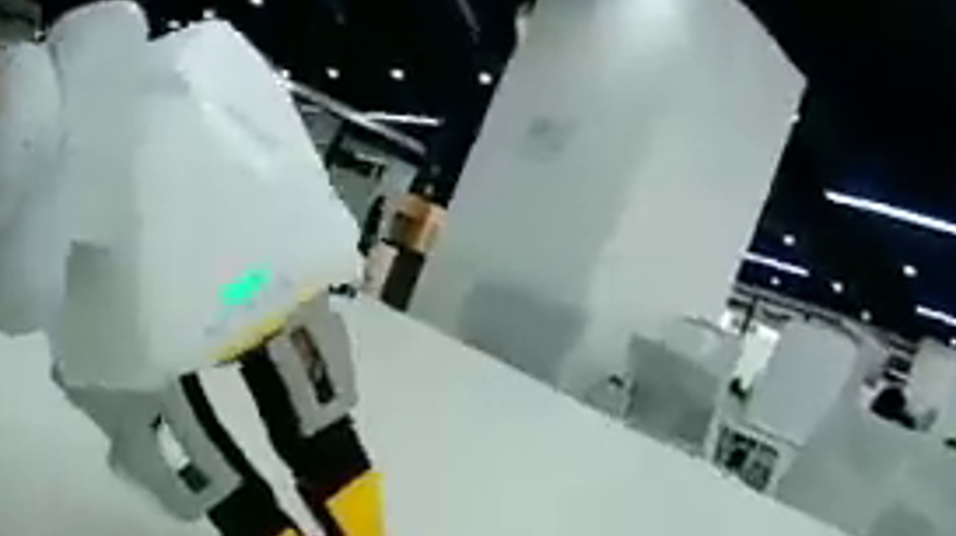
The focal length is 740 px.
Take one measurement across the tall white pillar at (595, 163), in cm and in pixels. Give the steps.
Real size ~ 144.8 cm
Edges: (483, 120), (754, 226)
Size in pixels = sqrt((754 - 483)**2 + (226 - 120)**2) = 291 px
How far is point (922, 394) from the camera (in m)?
5.08
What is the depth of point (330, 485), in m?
0.23
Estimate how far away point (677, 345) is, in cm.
268.4
